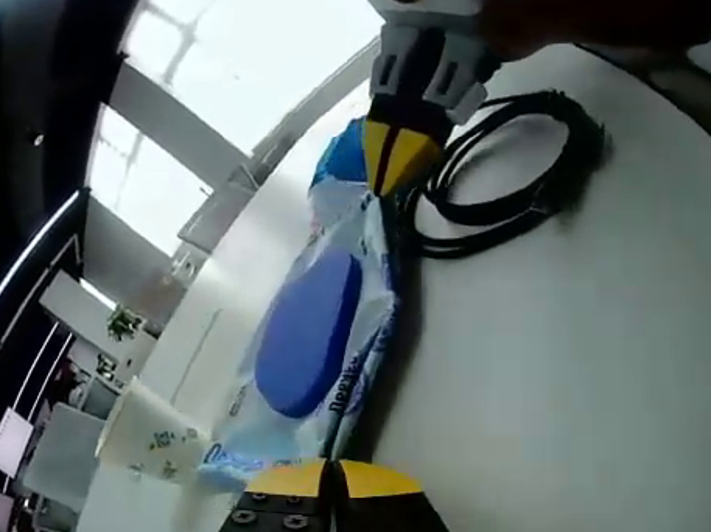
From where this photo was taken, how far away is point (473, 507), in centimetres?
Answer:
7.8
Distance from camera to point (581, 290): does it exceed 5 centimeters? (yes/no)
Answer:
yes
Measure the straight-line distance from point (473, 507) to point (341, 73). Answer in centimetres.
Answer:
242.1
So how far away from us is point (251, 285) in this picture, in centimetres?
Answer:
41.5
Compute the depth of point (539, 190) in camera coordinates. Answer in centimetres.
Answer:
12.9
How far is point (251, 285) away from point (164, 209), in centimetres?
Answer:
394.6
